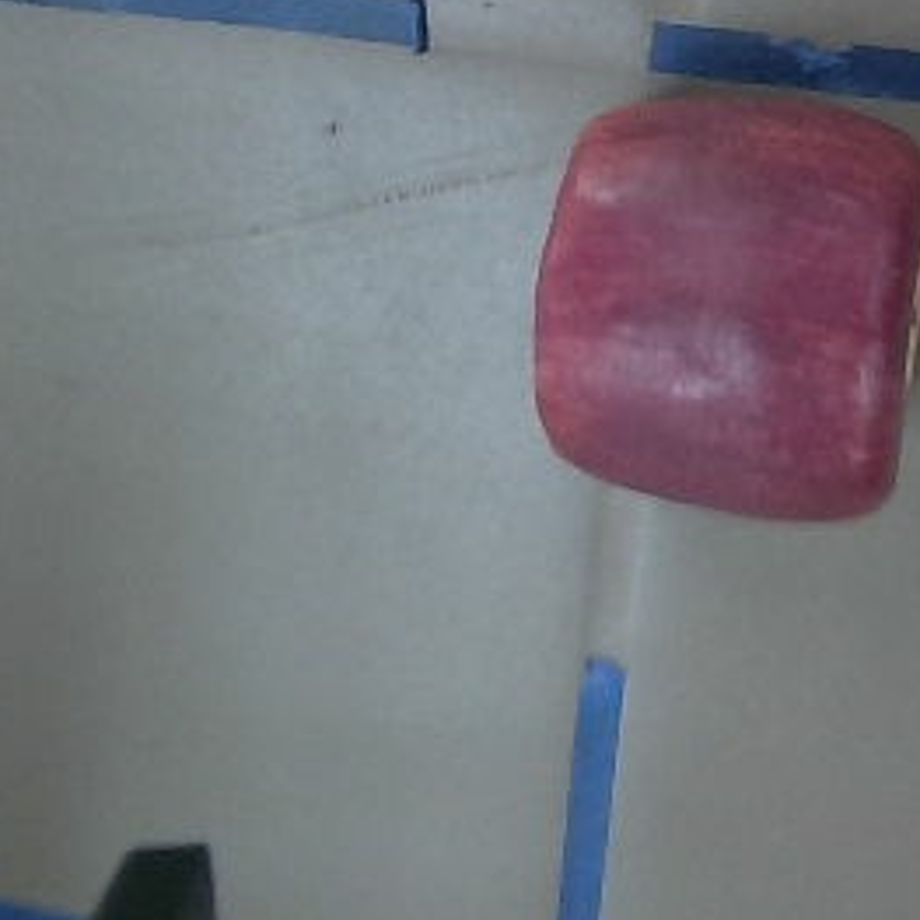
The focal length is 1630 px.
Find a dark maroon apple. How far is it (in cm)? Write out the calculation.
Position in the image: (739, 243)
Edges: (697, 502), (760, 98)
Apparent span = sqrt((760 - 697)^2 + (502 - 98)^2) = 409 px
Physical span ≈ 7.0 cm
Depth = focal length * physical span / apparent span = 1630 * 7.0 / 409 = 27.9 cm
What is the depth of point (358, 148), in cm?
34.0
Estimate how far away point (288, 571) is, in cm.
37.2
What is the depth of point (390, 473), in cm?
36.0
